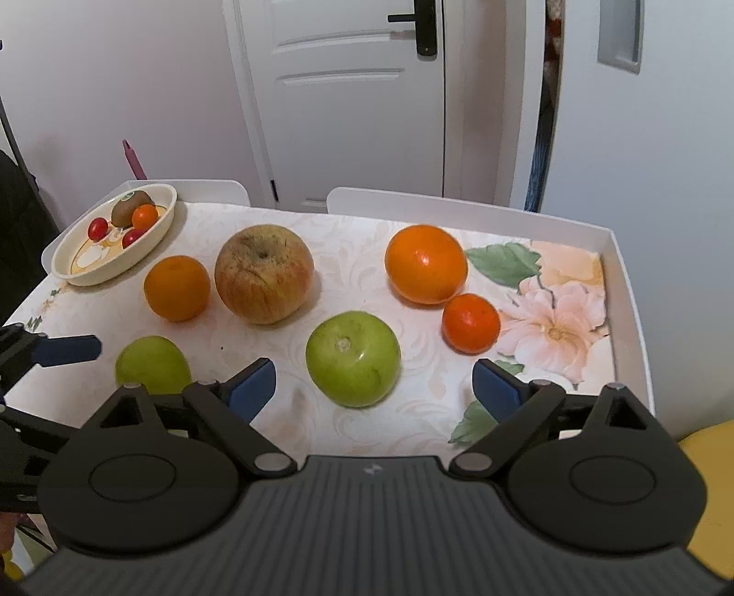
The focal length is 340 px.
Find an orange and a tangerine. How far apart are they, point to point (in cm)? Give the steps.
Orange: pixel (426, 266), depth ~ 23.1 cm
Tangerine: pixel (470, 321), depth ~ 20.9 cm
Gap in the image plane ~ 4.4 cm
Depth gap = 23.1 - 20.9 = 2.2 cm
Straight-line distance = sqrt(gap in the image plane**2 + depth gap**2) = sqrt(4.4**2 + 2.2**2) = 4.9 cm
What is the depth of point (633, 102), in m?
0.220
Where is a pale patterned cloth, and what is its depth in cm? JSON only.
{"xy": [429, 400], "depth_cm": 20.0}
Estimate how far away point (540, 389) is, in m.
0.086
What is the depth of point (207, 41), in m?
0.935
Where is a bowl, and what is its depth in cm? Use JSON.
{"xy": [80, 262], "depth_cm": 34.0}
